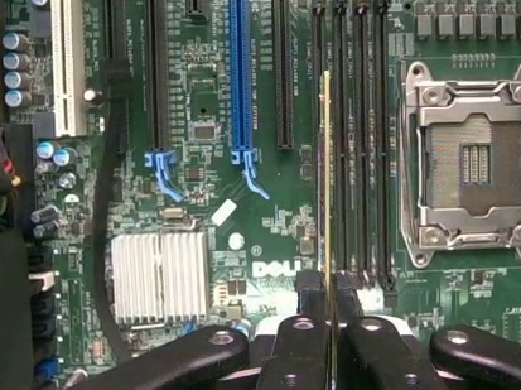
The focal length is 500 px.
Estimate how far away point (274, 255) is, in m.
0.249
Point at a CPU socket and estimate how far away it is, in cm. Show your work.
Pixel: (473, 135)
Endpoints: (473, 81), (476, 248)
Size in the image = √((476 - 473)² + (248 - 81)²) = 167 px
Real size ≈ 8.3 cm
Distance from the camera = focal length · real size / size in the image = 500 · 8.3 / 167 = 24.9 cm
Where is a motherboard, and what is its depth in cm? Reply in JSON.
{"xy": [372, 77], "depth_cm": 24.6}
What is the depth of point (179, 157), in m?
0.246
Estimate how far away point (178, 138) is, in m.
0.246
